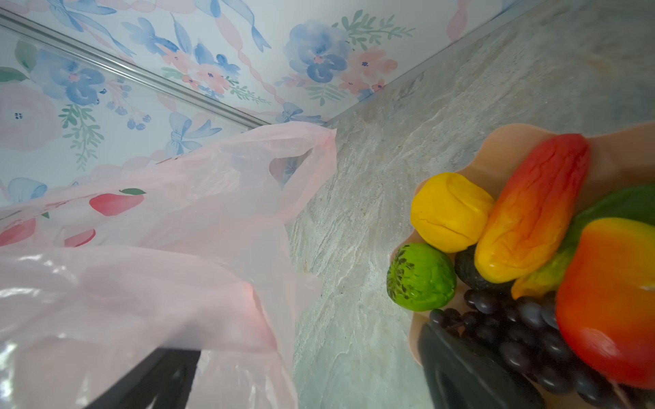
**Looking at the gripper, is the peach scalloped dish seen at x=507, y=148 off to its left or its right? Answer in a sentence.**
The lateral correction needed for the peach scalloped dish seen at x=507, y=148 is to the right.

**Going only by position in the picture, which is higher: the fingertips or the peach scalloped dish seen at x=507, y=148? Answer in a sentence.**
In the picture, the peach scalloped dish seen at x=507, y=148 appears higher than the fingertips.

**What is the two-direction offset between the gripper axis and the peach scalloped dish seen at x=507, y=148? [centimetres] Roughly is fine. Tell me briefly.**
You'd move 19 centimetres to the right and 3 centimetres up.

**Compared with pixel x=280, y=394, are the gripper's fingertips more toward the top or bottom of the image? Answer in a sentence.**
The gripper's fingertips are nearer the top of the image than pixel x=280, y=394.

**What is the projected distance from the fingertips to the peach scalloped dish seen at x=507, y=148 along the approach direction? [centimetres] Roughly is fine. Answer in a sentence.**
The peach scalloped dish seen at x=507, y=148 lies ahead of the gripper tips, along the gripper axis, by 16 centimetres.

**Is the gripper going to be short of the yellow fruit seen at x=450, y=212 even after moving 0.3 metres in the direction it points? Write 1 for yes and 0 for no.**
0

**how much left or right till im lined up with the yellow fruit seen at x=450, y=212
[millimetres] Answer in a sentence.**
Measured left/right from the fingertips, the yellow fruit seen at x=450, y=212 sits 130 millimetres to the right.

